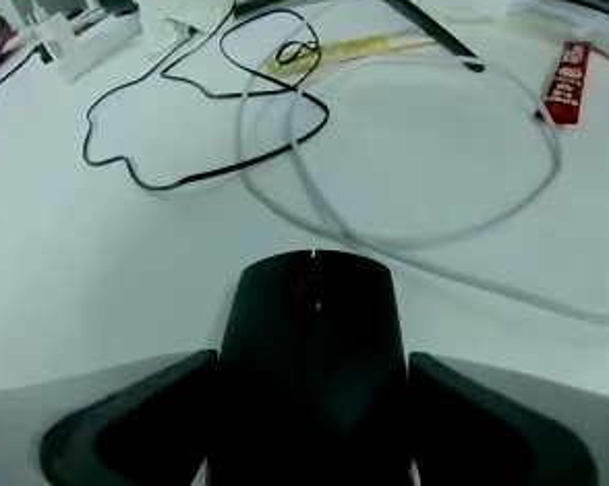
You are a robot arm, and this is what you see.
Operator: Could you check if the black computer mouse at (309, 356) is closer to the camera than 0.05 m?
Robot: No
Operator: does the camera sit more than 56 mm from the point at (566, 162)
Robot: Yes
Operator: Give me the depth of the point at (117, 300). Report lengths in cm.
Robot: Approximately 14.6 cm
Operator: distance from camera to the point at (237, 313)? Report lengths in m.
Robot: Approximately 0.115 m
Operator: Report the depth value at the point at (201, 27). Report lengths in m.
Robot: Approximately 0.287 m
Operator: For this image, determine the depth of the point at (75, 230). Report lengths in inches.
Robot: Approximately 7.0 in
